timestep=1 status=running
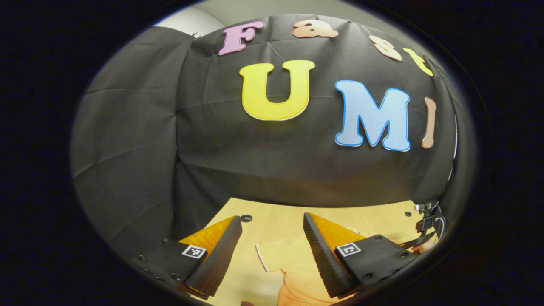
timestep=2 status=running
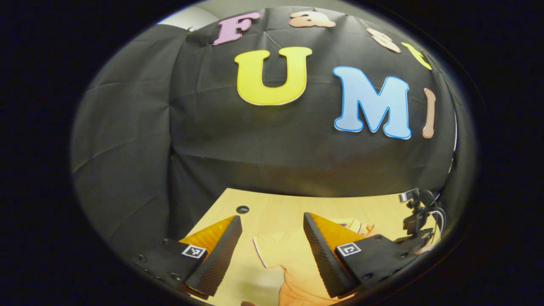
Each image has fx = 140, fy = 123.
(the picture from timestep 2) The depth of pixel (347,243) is 0.069 metres.
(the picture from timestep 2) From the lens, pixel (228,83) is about 0.562 metres away.
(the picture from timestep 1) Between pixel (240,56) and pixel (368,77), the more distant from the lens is pixel (240,56).
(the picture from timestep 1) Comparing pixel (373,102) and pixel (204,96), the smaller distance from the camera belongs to pixel (373,102).
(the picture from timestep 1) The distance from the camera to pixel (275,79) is 0.577 metres.
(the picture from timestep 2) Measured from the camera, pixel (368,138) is 0.506 metres away.
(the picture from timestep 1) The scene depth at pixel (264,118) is 0.613 metres.
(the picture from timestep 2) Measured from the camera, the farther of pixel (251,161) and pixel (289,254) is pixel (251,161).
